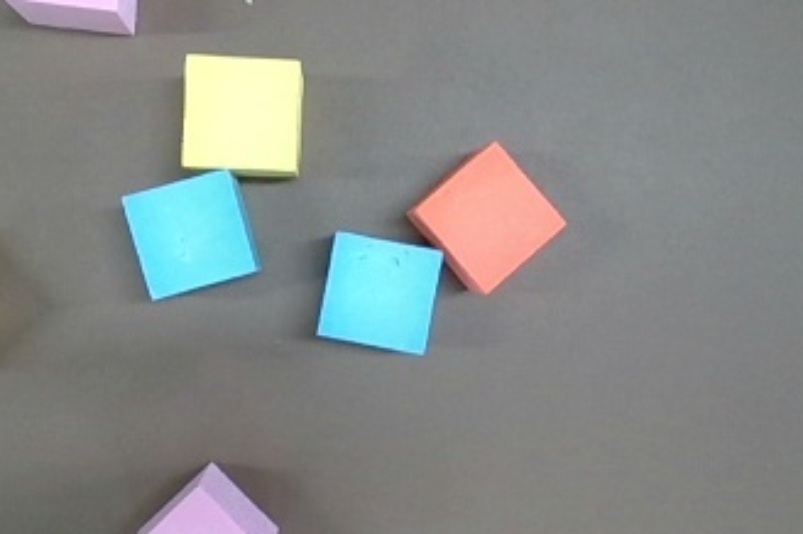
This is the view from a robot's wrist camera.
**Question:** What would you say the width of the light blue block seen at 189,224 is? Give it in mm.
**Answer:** Side to side, the width of the light blue block seen at 189,224 is about 63 millimeters.

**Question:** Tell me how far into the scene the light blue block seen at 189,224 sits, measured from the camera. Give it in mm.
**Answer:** From the lens, the light blue block seen at 189,224 is about 519 millimeters away.

